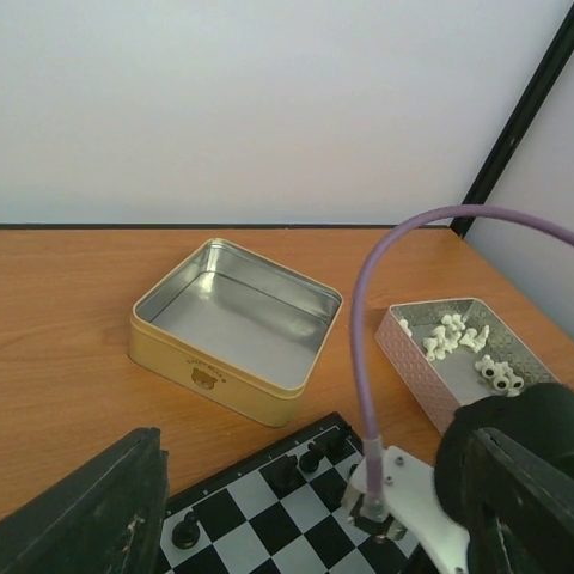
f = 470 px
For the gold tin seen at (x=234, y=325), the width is twenty centimetres.
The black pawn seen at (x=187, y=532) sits thirty-three centimetres from the camera.
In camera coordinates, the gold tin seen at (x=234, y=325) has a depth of fifty-five centimetres.
